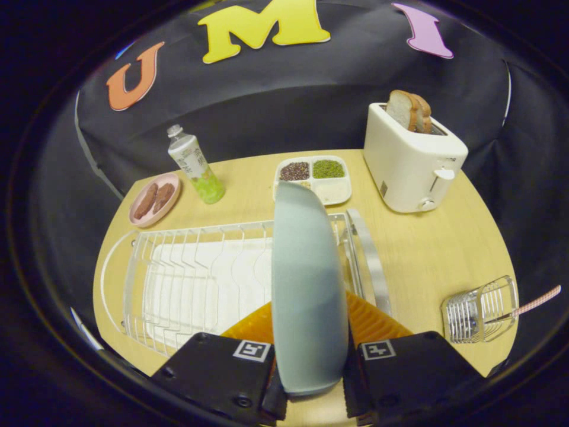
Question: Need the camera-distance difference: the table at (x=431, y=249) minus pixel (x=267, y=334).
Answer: 190 millimeters.

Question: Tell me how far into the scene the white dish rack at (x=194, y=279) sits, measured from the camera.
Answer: 318 millimeters.

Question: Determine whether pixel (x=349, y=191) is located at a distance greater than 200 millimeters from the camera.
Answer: Yes.

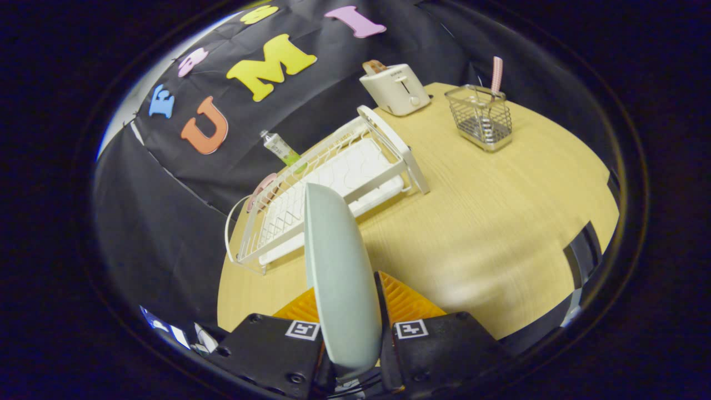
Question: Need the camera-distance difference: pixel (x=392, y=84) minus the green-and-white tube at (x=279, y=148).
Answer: -148 millimeters.

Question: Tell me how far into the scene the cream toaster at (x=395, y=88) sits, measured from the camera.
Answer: 372 millimeters.

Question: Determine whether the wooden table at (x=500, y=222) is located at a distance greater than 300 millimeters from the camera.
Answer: No.

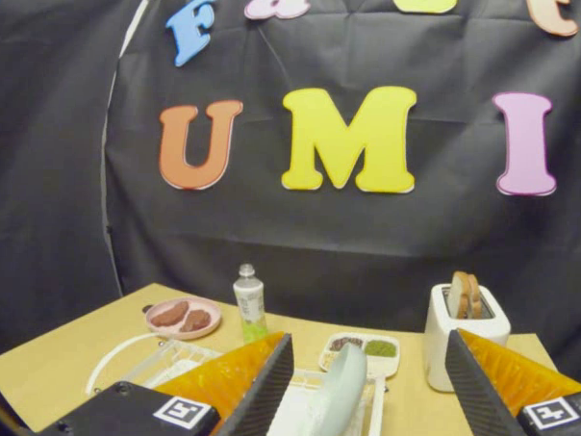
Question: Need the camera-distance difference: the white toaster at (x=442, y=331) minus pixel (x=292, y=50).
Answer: -353 millimeters.

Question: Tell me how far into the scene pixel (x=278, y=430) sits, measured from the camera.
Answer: 371 millimeters.

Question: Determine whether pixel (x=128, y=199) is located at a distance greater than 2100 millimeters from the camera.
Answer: No.

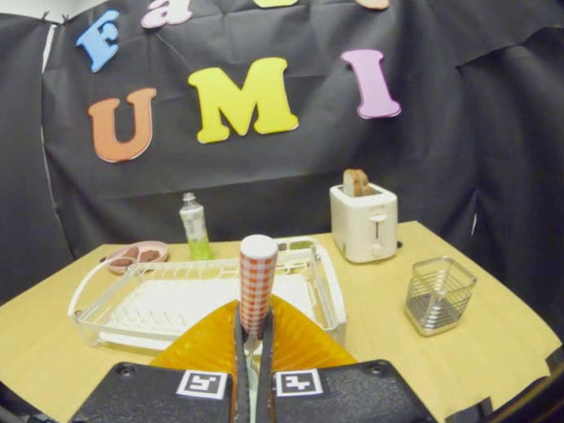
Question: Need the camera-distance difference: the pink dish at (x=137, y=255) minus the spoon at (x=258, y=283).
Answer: 619 millimeters.

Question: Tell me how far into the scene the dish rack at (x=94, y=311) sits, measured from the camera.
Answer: 323 millimeters.

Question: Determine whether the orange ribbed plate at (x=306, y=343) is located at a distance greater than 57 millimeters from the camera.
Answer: Yes.

